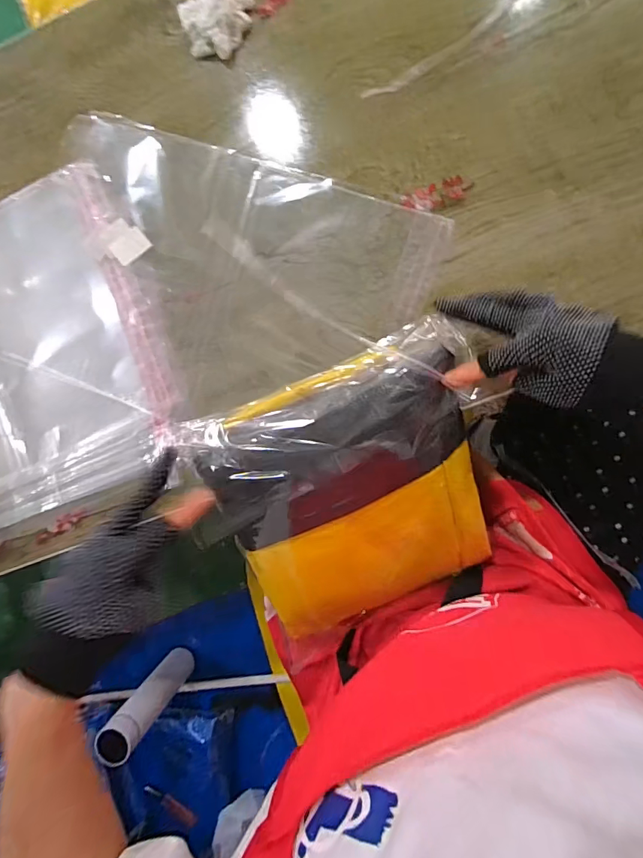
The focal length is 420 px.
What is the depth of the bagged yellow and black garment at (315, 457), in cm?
39.6
